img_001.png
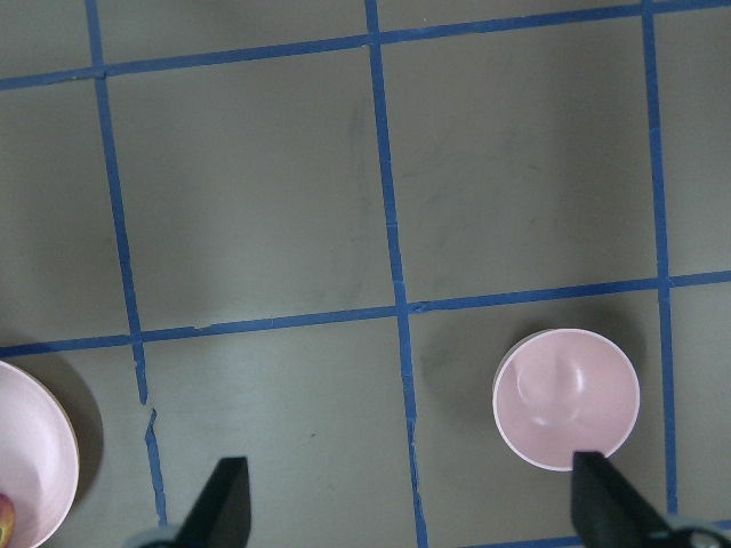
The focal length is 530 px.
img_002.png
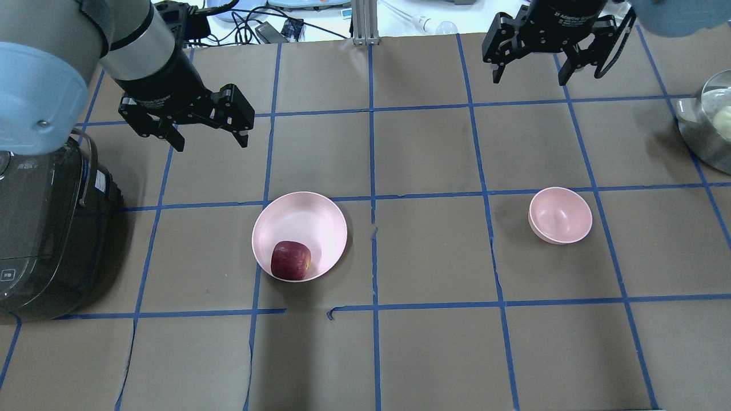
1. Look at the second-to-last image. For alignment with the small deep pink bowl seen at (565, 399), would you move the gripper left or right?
right
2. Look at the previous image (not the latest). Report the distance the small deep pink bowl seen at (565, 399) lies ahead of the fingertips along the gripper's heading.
31.1 centimeters
